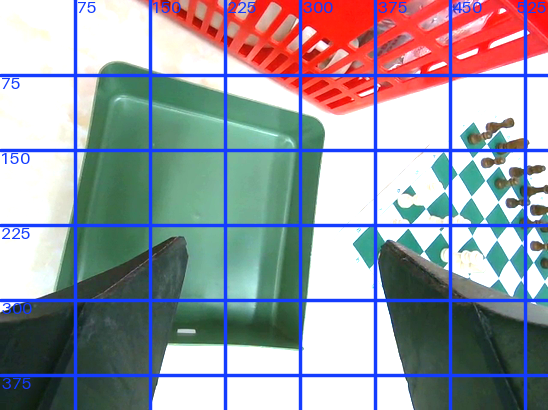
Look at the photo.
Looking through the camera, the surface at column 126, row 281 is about 0.095 m away.
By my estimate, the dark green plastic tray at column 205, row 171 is 0.314 m from the camera.
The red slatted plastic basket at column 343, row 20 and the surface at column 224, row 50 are 0.148 m apart.
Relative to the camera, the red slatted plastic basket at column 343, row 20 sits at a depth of 0.219 m.
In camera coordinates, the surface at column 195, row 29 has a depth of 0.303 m.
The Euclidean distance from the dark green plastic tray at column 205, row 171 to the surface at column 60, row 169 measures 0.118 m.
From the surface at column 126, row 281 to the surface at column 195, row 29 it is 0.279 m.
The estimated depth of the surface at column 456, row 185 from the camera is 0.432 m.
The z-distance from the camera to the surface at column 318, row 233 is 0.355 m.
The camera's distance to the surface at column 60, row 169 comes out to 0.270 m.
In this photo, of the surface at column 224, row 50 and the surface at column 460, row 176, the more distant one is the surface at column 460, row 176.
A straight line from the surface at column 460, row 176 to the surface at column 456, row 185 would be 0.016 m long.
